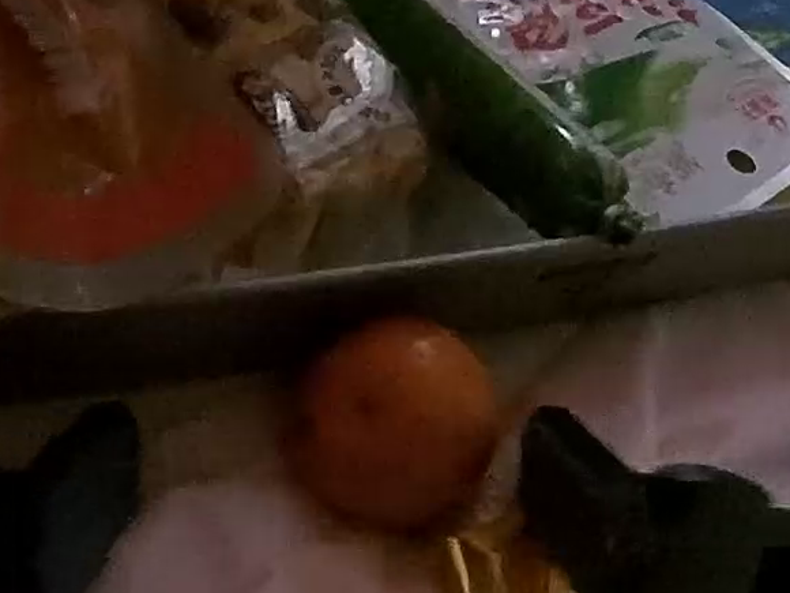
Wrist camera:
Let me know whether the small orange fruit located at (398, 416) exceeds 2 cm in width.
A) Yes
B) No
A
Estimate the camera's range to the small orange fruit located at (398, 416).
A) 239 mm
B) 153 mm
B
